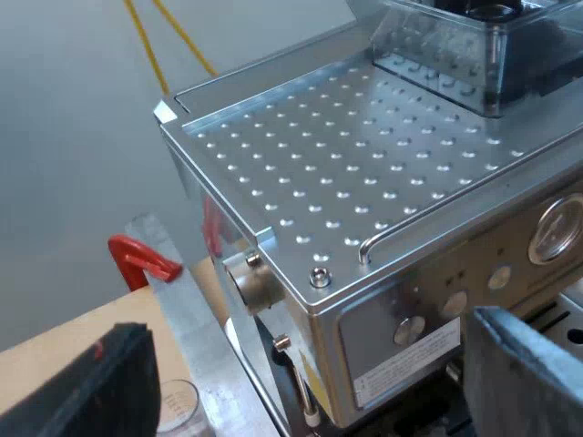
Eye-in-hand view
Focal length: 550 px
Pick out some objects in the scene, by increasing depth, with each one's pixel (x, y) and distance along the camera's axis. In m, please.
1. silver espresso machine: [363, 187]; 0.294 m
2. clear plastic container: [482, 56]; 0.308 m
3. clear glass cup: [182, 412]; 0.471 m
4. red clamp: [131, 257]; 0.709 m

